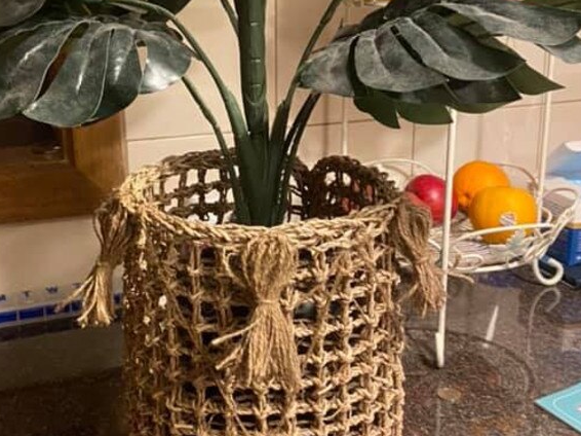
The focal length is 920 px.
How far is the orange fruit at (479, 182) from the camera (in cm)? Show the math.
Endpoints: (453, 199), (503, 168)
Real size ≈ 8.1 cm
Apparent size = √((503 - 453)² + (199 - 168)²) = 59 px
Depth = focal length · real size / apparent size = 920 · 8.1 / 59 = 126.3 cm
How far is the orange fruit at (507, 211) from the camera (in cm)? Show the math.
Endpoints: (468, 214), (538, 214)
Real size ≈ 9.1 cm
Apparent size = 538 - 468 = 70 px
Depth = focal length · real size / apparent size = 920 · 9.1 / 70 = 119.6 cm
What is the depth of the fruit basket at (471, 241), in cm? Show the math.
Endpoints: (374, 163), (577, 204)
Real size ≈ 25.9 cm
Apparent size = √((577 - 374)² + (204 - 163)²) = 207 px
Depth = focal length · real size / apparent size = 920 · 25.9 / 207 = 115.1 cm
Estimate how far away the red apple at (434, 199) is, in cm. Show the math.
Endpoints: (416, 175), (452, 218)
Real size ≈ 7.3 cm
Apparent size = √((452 - 416)² + (218 - 175)²) = 56 px
Depth = focal length · real size / apparent size = 920 · 7.3 / 56 = 119.9 cm
